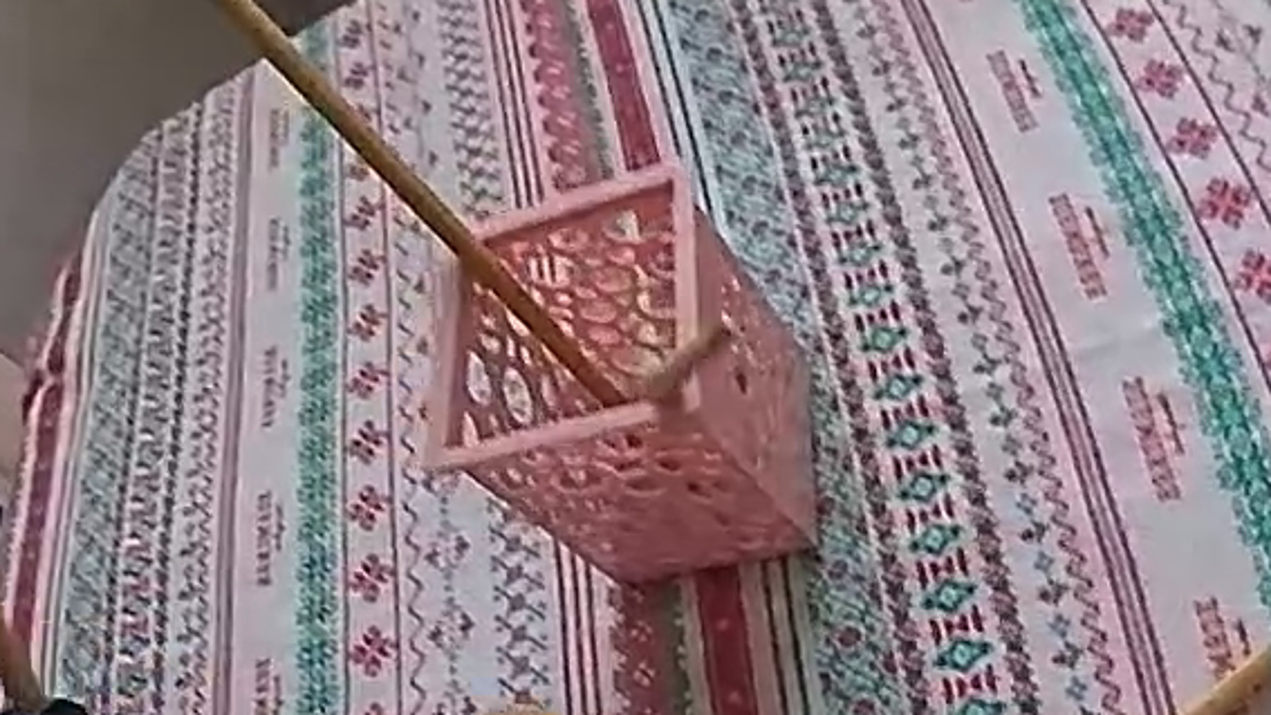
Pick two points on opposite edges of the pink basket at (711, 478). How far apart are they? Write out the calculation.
Physical size ≈ 11.8 cm
Edge pixels: (572, 192), (647, 580)
Apparent size = √((647 - 572)² + (580 - 192)²) = 395 px
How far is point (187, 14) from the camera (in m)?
1.044
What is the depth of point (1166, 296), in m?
0.373
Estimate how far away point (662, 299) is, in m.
0.402
